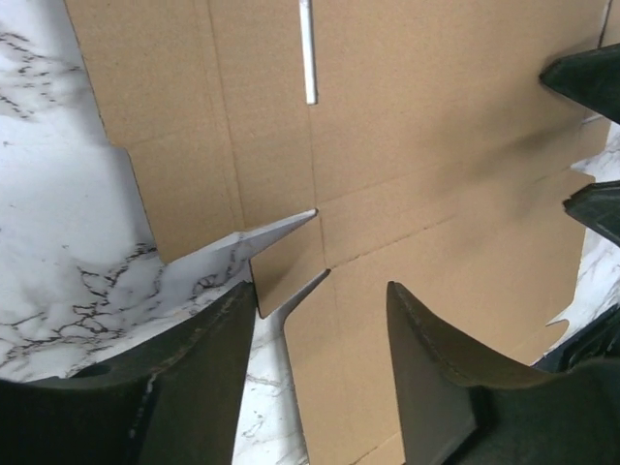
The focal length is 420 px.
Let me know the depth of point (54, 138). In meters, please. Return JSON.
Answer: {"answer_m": 0.115}
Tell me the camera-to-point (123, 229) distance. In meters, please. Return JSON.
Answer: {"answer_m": 0.133}
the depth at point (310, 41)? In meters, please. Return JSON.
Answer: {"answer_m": 0.140}
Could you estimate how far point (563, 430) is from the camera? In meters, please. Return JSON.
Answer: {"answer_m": 0.039}
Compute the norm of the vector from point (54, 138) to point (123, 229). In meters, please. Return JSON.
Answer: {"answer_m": 0.031}
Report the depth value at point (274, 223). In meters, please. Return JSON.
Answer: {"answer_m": 0.160}
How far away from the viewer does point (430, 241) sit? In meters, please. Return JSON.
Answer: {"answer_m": 0.214}
